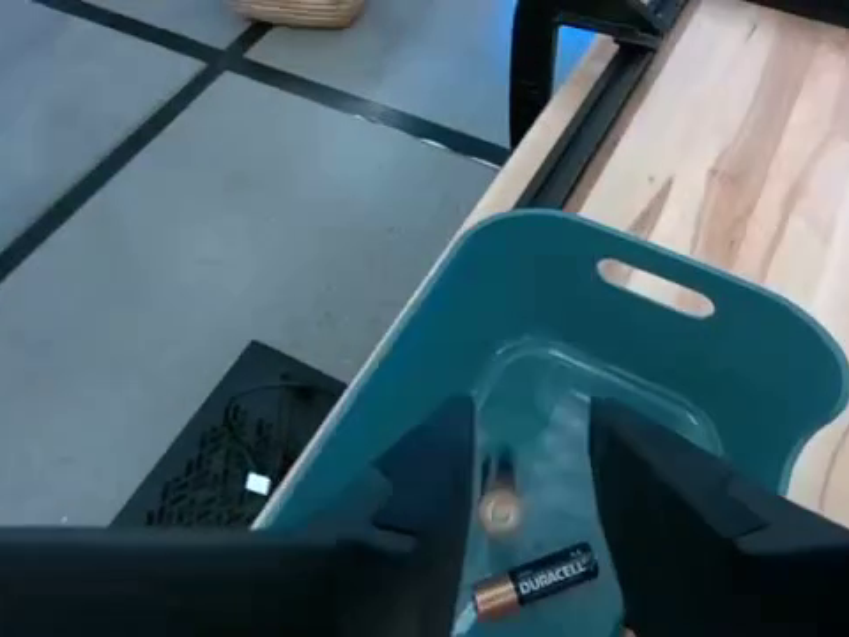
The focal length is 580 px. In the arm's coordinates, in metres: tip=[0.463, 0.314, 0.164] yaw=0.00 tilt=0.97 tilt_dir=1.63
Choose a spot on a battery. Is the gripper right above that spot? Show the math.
Battery: at (535, 584)
Going straight down, the gripper lands at: (540, 581)
Error right in the image: about -0.003 m
Error up in the image: about -0.001 m
Image right, in the arm's axes = (cos(yaw), sin(yaw)) = (cos(0.00), sin(0.00)) = (1.000, 0.000)
Image up, in the arm's axes = (-sin(yaw), cos(yaw)) = (0.000, 1.000)
Move = error right * image right + error up * image up = -0.003 * (1.000, 0.000) + (-0.001) * (0.000, 1.000) = (-0.003, -0.001) m
Target = tip + move = (0.463, 0.314) + (-0.003, -0.001) = (0.460, 0.313) m
Length of the move = sqrt((-0.003)^2 + (-0.001)^2) = 0.003 m
Lined up (within 0.02 m)? 0.003 < 0.02, so yes
